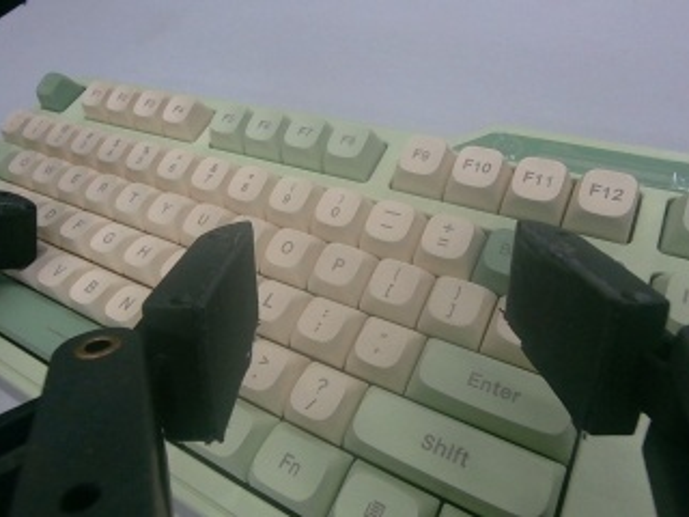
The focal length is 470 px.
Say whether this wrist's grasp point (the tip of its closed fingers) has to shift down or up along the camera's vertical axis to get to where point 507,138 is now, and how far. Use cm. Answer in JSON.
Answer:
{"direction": "up", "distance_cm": 4.8}

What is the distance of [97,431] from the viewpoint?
5.4cm

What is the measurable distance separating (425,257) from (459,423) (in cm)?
4.8

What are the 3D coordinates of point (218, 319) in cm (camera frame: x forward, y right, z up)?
(7.6, -2.0, -1.0)

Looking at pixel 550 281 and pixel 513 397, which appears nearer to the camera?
pixel 550 281

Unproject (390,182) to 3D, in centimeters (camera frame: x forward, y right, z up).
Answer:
(16.6, 1.6, 2.7)

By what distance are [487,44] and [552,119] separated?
7.1 cm

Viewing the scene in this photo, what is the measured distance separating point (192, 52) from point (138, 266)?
20.9 cm

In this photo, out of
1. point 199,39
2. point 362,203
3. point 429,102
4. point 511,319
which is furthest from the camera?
point 199,39

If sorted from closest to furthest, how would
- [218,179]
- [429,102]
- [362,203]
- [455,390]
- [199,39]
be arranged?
[455,390]
[362,203]
[218,179]
[429,102]
[199,39]

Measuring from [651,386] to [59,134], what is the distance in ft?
0.806

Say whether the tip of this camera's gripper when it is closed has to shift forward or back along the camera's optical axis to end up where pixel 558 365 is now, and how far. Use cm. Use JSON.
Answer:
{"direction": "back", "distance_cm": 3.2}

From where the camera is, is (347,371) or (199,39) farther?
(199,39)

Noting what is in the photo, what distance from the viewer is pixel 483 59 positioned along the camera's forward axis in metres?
0.246

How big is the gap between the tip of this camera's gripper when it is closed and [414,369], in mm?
27

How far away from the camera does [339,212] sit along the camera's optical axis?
153mm

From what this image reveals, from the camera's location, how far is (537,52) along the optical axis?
0.240 meters

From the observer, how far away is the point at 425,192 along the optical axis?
15.7 cm

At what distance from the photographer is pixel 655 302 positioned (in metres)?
0.067

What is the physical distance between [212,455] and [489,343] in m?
0.079

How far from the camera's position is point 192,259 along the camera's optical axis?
8.5 cm

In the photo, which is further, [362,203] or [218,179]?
[218,179]

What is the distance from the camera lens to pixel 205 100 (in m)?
0.208

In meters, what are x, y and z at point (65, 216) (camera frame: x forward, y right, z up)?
(0.188, -0.112, 0.017)

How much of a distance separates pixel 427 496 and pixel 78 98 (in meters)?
0.255

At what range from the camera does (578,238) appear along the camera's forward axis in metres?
0.087

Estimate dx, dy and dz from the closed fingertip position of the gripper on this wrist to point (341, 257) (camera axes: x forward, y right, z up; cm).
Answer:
(3.4, -1.1, 0.7)
